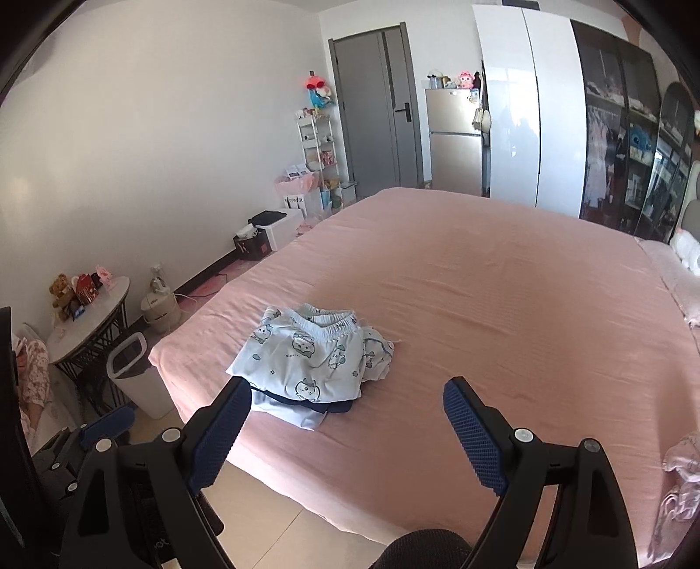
The spot at pixel <437, 93> and the pink bed at pixel <503, 307>: which of them is farther from the lens?
the spot at pixel <437, 93>

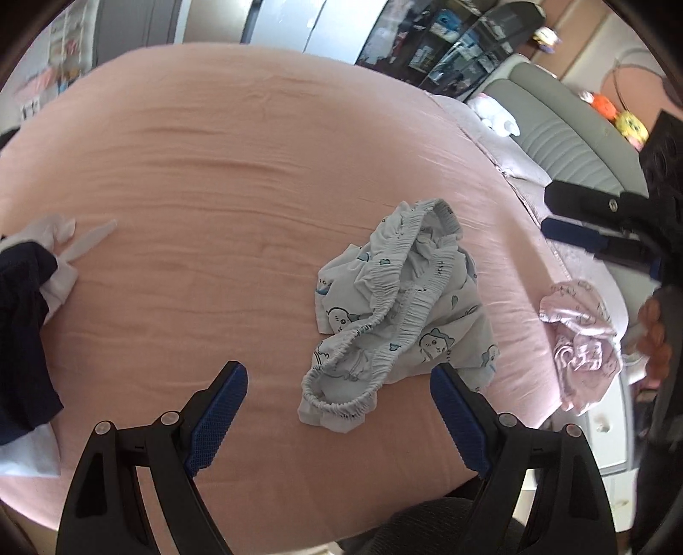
The pink bed at pixel <239, 170> and the spot at pixel <564, 267>: which of them is farther from the lens?
the spot at pixel <564, 267>

